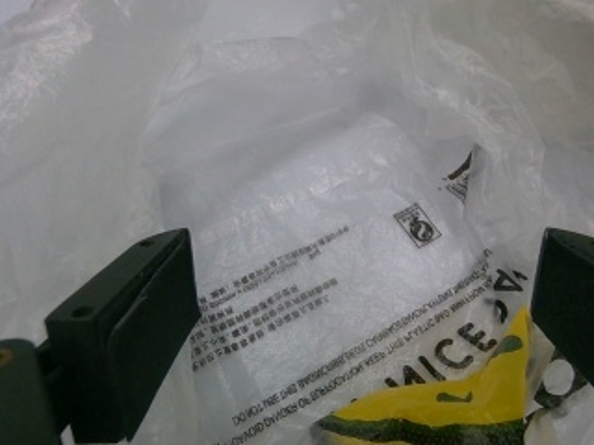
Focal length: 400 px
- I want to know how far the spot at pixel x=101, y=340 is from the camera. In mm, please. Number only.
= 63
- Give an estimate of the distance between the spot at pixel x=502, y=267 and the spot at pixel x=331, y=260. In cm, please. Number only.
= 8.1
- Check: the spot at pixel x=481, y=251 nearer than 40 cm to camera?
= Yep.
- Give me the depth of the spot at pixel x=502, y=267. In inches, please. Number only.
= 7.3
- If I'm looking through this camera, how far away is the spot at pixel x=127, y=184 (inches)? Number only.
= 8.0
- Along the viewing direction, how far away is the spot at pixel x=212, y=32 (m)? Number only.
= 0.261
